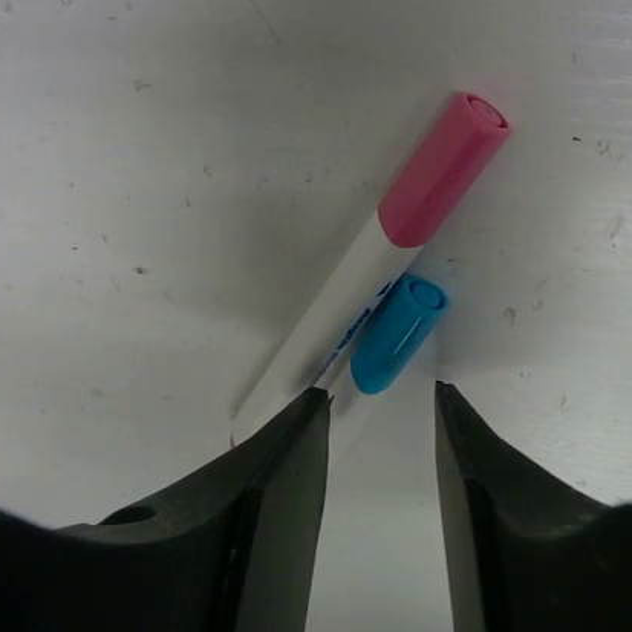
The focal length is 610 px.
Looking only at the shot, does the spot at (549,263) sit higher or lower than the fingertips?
Higher
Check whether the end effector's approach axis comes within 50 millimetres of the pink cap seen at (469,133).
No
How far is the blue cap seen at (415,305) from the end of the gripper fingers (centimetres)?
2.8
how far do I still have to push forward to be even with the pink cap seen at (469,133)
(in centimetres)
1.6
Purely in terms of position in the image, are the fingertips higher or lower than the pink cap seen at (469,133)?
Lower
